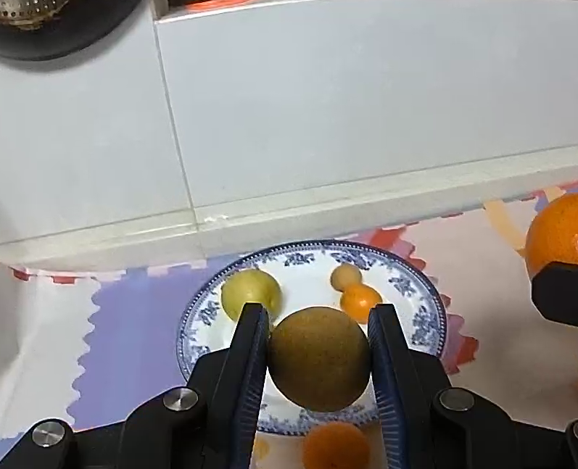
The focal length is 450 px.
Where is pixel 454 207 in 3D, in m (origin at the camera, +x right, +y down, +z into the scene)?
(0.180, -0.028, 0.463)

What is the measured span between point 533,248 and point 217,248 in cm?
35.3

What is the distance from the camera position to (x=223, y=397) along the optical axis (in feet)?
0.280

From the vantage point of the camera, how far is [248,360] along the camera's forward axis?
97mm

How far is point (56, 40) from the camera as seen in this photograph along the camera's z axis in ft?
1.014

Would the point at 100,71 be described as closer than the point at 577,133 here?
Yes

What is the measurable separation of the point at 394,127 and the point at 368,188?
70 millimetres

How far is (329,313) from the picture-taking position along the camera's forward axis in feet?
0.369

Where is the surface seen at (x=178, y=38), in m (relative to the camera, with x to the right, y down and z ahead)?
(-0.097, -0.166, 0.348)

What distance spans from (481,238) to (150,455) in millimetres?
429

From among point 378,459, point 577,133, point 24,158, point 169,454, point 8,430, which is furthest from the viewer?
point 577,133

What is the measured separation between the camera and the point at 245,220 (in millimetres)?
445

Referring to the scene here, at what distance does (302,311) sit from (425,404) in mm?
43

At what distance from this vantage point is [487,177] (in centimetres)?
45.5

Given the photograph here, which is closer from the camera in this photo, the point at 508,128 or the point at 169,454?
the point at 169,454

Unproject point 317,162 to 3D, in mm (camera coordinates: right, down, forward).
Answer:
(27, -70, 431)

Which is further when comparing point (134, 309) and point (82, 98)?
point (134, 309)

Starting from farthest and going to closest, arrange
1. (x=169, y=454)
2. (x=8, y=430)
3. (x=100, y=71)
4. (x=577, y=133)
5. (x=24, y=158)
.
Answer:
(x=577, y=133) → (x=24, y=158) → (x=100, y=71) → (x=8, y=430) → (x=169, y=454)

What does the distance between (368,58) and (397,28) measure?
40 millimetres

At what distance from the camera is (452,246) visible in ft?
1.409

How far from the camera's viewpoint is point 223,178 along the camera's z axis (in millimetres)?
426

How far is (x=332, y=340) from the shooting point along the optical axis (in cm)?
10.7

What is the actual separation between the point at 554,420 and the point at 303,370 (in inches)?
9.82
